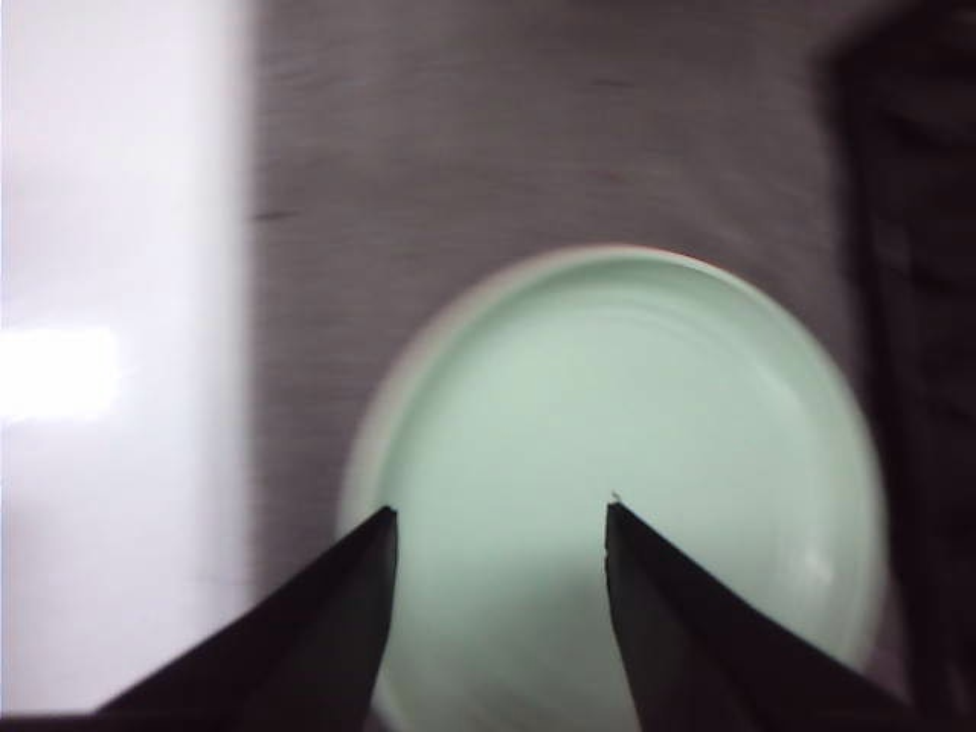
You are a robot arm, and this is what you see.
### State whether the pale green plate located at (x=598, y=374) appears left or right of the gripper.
right

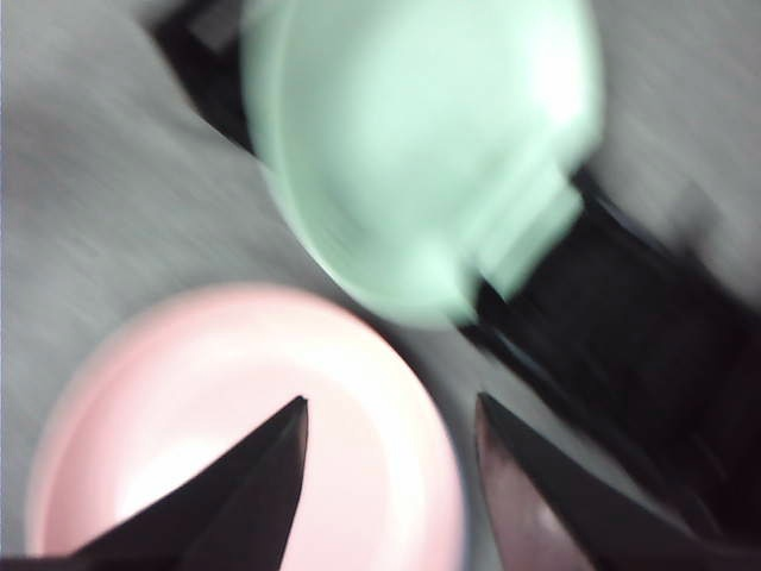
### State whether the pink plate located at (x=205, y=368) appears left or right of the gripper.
left

